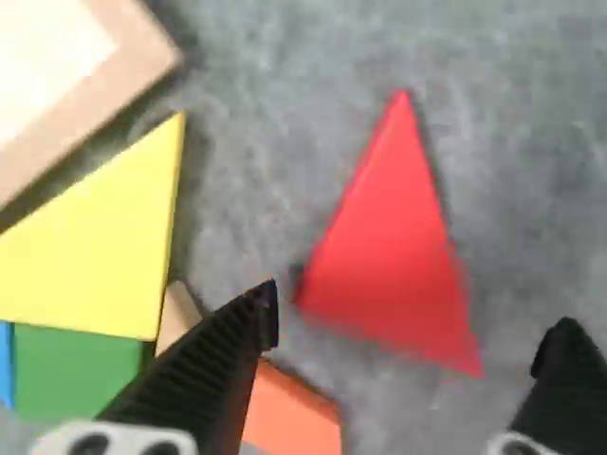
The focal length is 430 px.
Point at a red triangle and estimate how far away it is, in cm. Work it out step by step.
Position in the image: (389, 245)
Edge pixels: (299, 273), (447, 231)
Span in the image = √((447 - 299)² + (273 - 231)²) = 154 px
Physical span ≈ 4.6 cm
Depth = focal length · physical span / span in the image = 430 · 4.6 / 154 = 12.8 cm
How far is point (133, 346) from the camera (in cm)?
13.2
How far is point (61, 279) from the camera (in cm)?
12.2
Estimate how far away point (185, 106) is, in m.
0.114
